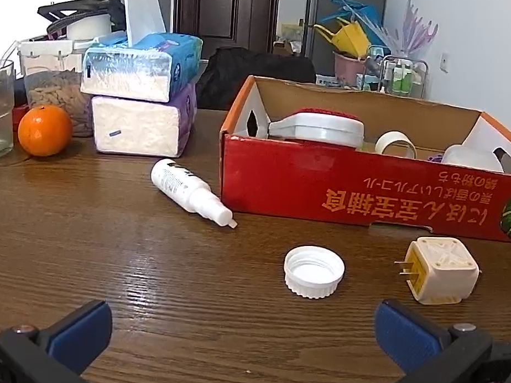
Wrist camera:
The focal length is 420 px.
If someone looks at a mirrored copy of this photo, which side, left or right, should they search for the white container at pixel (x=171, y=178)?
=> right
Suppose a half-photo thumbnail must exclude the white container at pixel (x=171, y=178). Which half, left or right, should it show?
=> right
